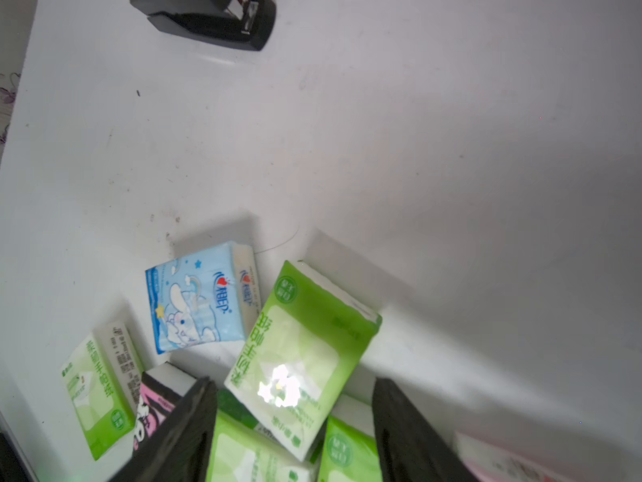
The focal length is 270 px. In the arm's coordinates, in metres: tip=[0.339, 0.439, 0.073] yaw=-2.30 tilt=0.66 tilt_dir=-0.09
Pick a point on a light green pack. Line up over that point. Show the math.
Light green pack: at (315, 330)
Going straight down, the gripper lands at: (314, 364)
Gap right in the image ≈ 0.000 m
Gap up in the image ≈ 0.015 m
Image right, in the arm's axes = (cos(yaw), sin(yaw)) = (cos(-2.30), sin(-2.30)) = (-0.666, -0.746)
Image up, in the arm's axes = (-sin(yaw), cos(yaw)) = (0.746, -0.666)
Move = gap right × image right + gap up × image up = 0.000 × (-0.666, -0.746) + 0.015 × (0.746, -0.666) = (0.011, -0.010) m
New position = tip + move = (0.339, 0.439) + (0.011, -0.010) = (0.350, 0.429) m
Distance to move = √(0.011² + (-0.010)²) = 0.015 m
Lined up already (within 0.02 m)? 0.015 < 0.02, so yes
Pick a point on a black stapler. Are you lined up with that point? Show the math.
Black stapler: at (234, 24)
Going straight down, the gripper lands at: (314, 364)
Gap right in the image ≈ -0.057 m
Gap up in the image ≈ 0.178 m
Image right, in the arm's axes = (cos(yaw), sin(yaw)) = (cos(-2.30), sin(-2.30)) = (-0.666, -0.746)
Image up, in the arm's axes = (-sin(yaw), cos(yaw)) = (0.746, -0.666)
Move = gap right × image right + gap up × image up = -0.057 × (-0.666, -0.746) + 0.178 × (0.746, -0.666) = (0.171, -0.076) m
New position = tip + move = (0.339, 0.439) + (0.171, -0.076) = (0.510, 0.363) m
Distance to move = √(0.171² + (-0.076)²) = 0.187 m
Lined up (within 0.02 m)? 0.187 ≥ 0.02, so no
